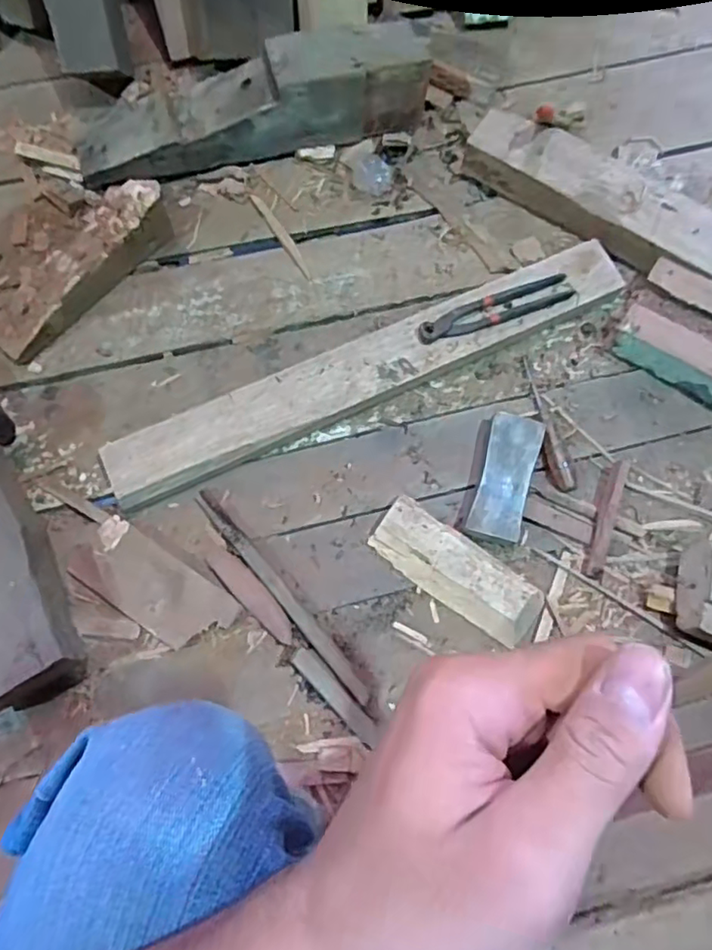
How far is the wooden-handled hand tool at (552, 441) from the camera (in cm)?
80.1
